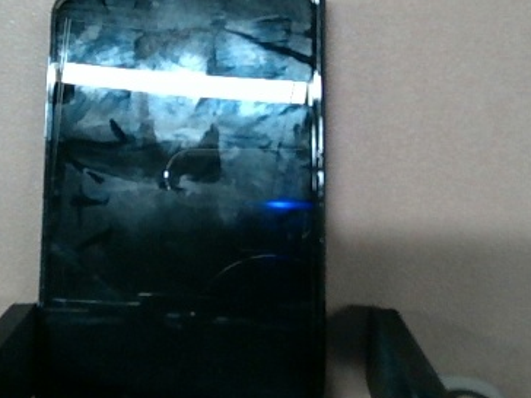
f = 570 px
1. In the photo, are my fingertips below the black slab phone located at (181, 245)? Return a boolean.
true
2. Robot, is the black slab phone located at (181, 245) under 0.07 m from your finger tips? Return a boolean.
true
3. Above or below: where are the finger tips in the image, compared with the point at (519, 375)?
above
